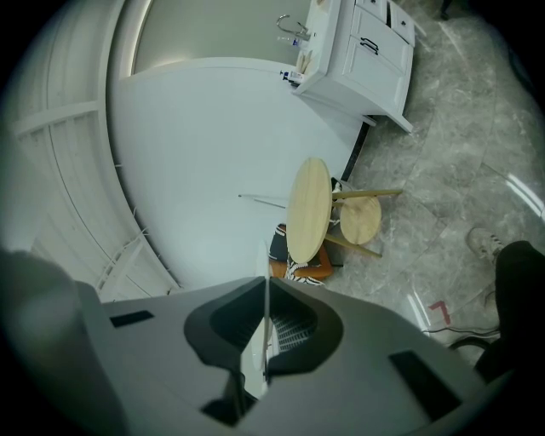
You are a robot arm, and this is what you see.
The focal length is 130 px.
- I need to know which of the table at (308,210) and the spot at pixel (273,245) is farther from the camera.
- the spot at pixel (273,245)
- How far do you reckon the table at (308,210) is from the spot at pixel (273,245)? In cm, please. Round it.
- approximately 124 cm
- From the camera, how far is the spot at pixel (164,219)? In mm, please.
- approximately 1447 mm
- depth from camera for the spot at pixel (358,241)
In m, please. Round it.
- approximately 0.73 m
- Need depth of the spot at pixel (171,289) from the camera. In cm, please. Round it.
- approximately 250 cm
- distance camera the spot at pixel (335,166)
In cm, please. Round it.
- approximately 115 cm
